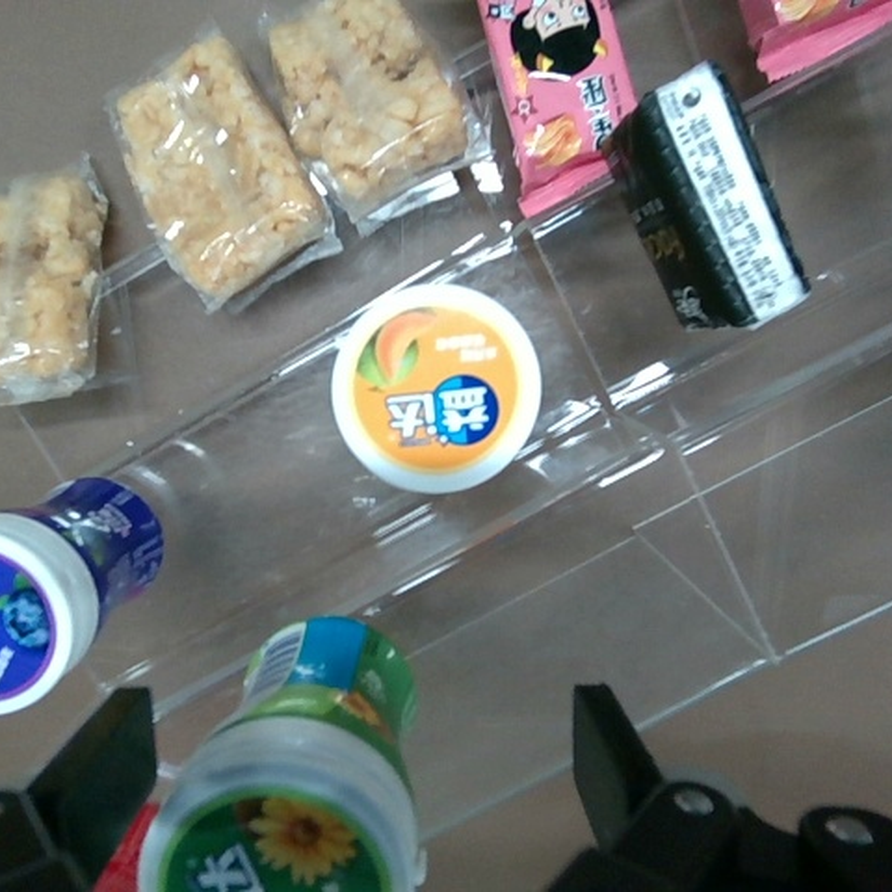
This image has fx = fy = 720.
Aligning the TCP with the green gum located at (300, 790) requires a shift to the left.
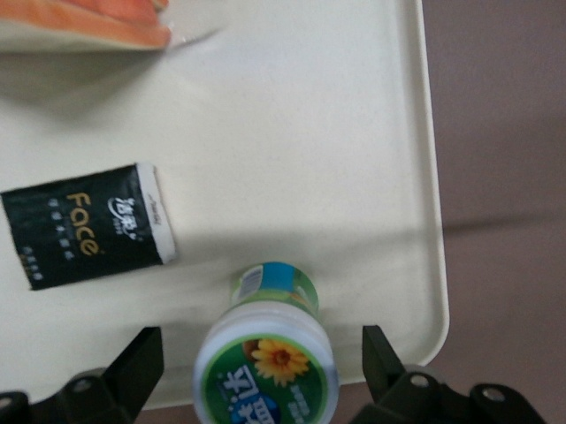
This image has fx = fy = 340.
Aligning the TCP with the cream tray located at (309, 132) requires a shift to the right.
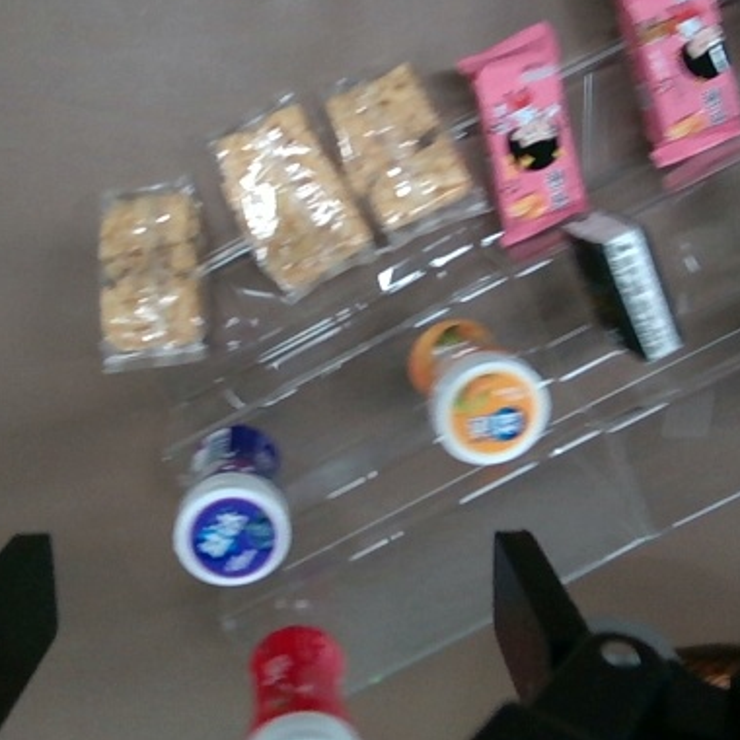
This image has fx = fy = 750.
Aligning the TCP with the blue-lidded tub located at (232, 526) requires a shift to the left.
